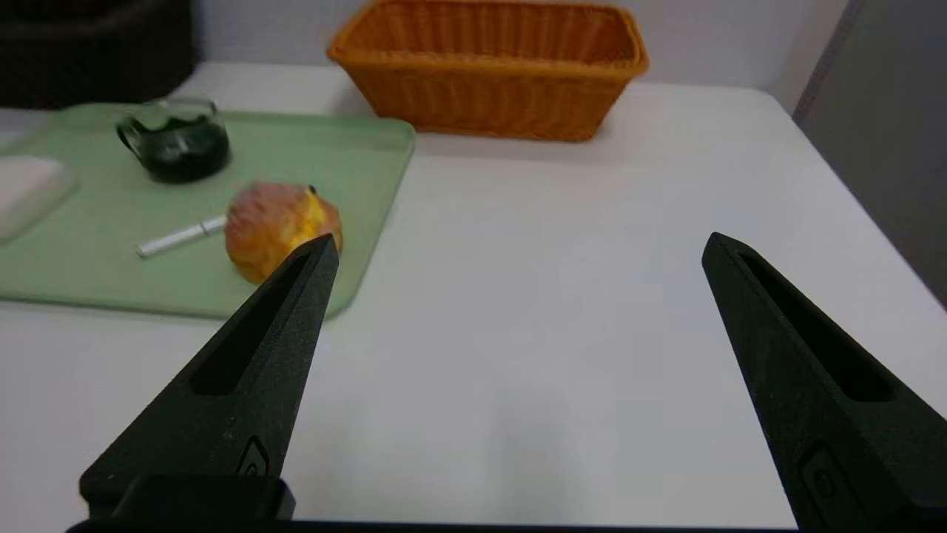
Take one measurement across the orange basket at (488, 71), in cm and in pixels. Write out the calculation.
Actual span: about 26.7 cm
Edge pixels: (336, 63), (641, 74)
Span in pixels = sqrt((641 - 336)^2 + (74 - 63)^2) = 305 px
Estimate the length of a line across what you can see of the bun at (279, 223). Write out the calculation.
Actual span: about 7.4 cm
Edge pixels: (226, 246), (331, 202)
Span in pixels = sqrt((331 - 226)^2 + (246 - 202)^2) = 114 px
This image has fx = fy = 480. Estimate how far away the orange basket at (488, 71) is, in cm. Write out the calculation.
Depth = focal length * actual span / span in pixels = 480 * 26.7 / 305 = 42.0 cm
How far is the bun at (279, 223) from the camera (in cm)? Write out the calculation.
Depth = focal length * actual span / span in pixels = 480 * 7.4 / 114 = 31.2 cm
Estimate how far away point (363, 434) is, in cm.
25.8
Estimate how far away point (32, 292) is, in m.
0.325
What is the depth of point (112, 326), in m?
0.307
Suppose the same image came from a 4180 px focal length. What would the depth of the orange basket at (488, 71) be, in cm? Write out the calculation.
Depth = focal length * actual span / span in pixels = 4180 * 26.7 / 305 = 365.9 cm
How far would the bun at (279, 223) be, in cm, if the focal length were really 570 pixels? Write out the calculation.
Depth = focal length * actual span / span in pixels = 570 * 7.4 / 114 = 37.0 cm
